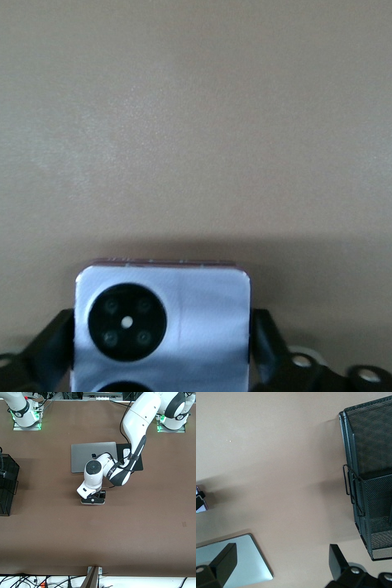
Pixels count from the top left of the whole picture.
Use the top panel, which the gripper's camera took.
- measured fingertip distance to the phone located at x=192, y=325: 37 mm.
